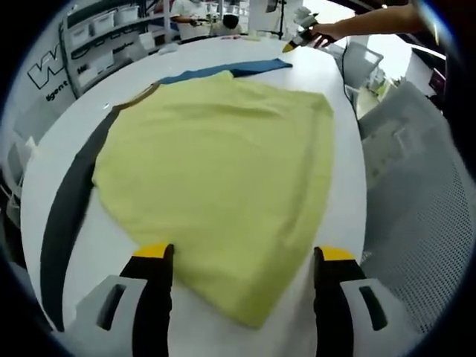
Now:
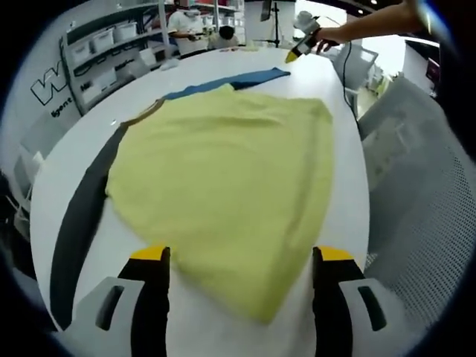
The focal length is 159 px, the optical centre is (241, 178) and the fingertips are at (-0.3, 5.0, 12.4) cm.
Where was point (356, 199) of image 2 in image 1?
[354, 199]
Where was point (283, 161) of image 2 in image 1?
[282, 154]
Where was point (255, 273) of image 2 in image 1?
[247, 273]
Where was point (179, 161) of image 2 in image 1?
[171, 149]
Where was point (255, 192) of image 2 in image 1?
[251, 186]
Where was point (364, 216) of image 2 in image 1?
[361, 216]
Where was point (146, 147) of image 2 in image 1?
[137, 133]
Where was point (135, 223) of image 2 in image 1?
[122, 216]
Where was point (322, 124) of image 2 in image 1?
[322, 118]
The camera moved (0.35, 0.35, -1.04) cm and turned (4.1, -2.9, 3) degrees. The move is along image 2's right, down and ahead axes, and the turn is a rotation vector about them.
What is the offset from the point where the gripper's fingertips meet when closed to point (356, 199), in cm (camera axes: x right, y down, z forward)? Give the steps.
Same point in image 1: (354, 199)
Lens distortion: significant, but it mostly cancels in the depth
Corrected for the turn = (354, 199) rotated by (-4.1, 2.9, -3) degrees = (369, 205)
Shift in x = 369 - 356 = 13 px
Pixels from centre = 369 - 241 = 128 px
Depth = (focal length * move right - pixels from centre * move ahead) / shift = (159 * 0.35 - 128 * (-1.04)) / 13 = (55.65 - (-133.12)) / 13 = 188.77 / 13 = 14.5 cm
Right of the camera: about 13.2 cm
Down from the camera: about 2.5 cm
Offset = (right, down, depth) - fingertips = (13.2, 2.5, 14.5) - (-0.3, 5.0, 12.4) = (13.5, -2.5, 2.1) cm
Between the fingers? no
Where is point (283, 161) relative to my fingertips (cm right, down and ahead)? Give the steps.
Same point in image 1: (282, 154)
Lens distortion: small
Corrected for the turn = (282, 154) rotated by (-4.1, 2.9, -3) degrees = (289, 163)
Shift in x = 289 - 283 = 6 px, too small to triangulate
Depth: about 18.4 cm
Right of the camera: about 5.1 cm
Down from the camera: about -2.0 cm
Offset = (right, down, depth) - fingertips = (5.1, -2.0, 18.4) - (-0.3, 5.0, 12.4) = (5.4, -7.0, 6.0) cm
Between the fingers? no
